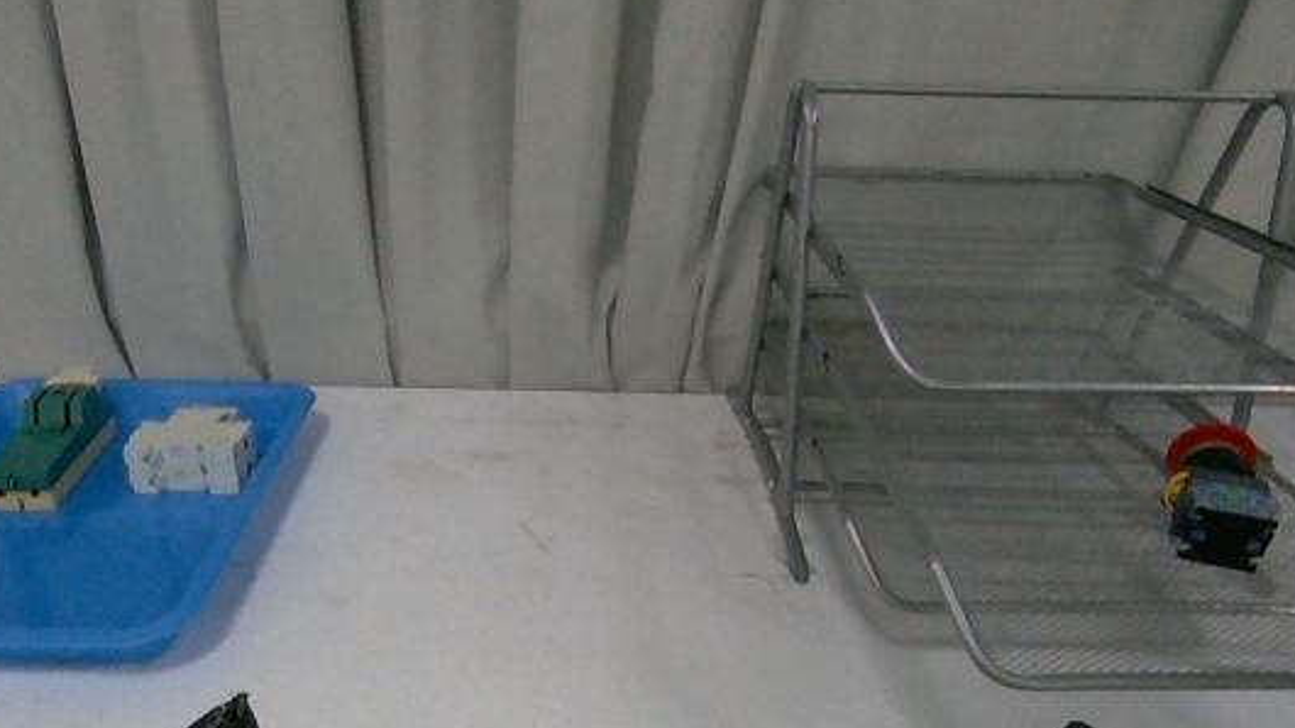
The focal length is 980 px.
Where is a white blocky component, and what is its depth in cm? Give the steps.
Position in the image: (184, 450)
Edge pixels: (125, 448), (255, 452)
Size in pixels = √((255 − 125)² + (452 − 448)²) = 130 px
True size ≈ 8.4 cm
Depth = focal length × true size / size in pixels = 980 × 8.4 / 130 = 63.3 cm
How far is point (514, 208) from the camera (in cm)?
71.7
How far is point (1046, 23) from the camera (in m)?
0.642
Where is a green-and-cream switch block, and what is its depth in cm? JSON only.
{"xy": [47, 440], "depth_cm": 65.8}
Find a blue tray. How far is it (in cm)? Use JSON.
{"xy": [15, 558], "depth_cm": 59.5}
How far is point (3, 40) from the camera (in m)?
0.661
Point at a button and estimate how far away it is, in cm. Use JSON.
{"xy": [1215, 497], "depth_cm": 43.1}
